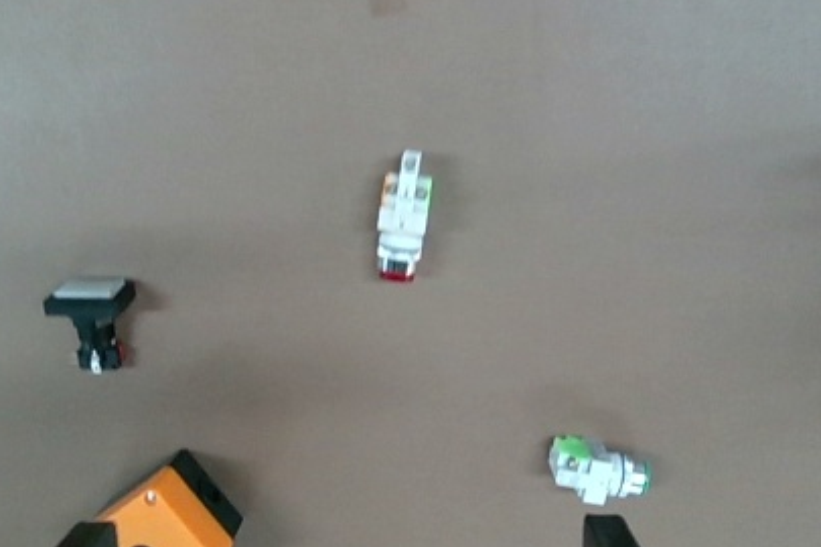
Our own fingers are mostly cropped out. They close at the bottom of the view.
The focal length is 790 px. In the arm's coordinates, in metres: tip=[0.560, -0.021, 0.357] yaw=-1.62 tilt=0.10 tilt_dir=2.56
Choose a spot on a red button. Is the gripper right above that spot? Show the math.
Red button: at (402, 215)
Spot straight below the gripper: (418, 243)
Gap right in the picture ≈ -0.009 m
Gap up in the picture ≈ 0.019 m
Picture right, in the arm's axes = (cos(yaw), sin(yaw)) = (cos(-1.62), sin(-1.62)) = (-0.049, -0.999)
Picture up, in the arm's axes = (-sin(yaw), cos(yaw)) = (0.999, -0.049)
Move = gap right · picture right + gap up · picture up = -0.009 · (-0.049, -0.999) + 0.019 · (0.999, -0.049) = (0.019, 0.008) m
New position = tip + move = (0.560, -0.021) + (0.019, 0.008) = (0.579, -0.013) m
Length of the move = √(0.019² + 0.008²) = 0.021 m
Lined up (within 0.02 m)? 0.021 ≥ 0.02, so no
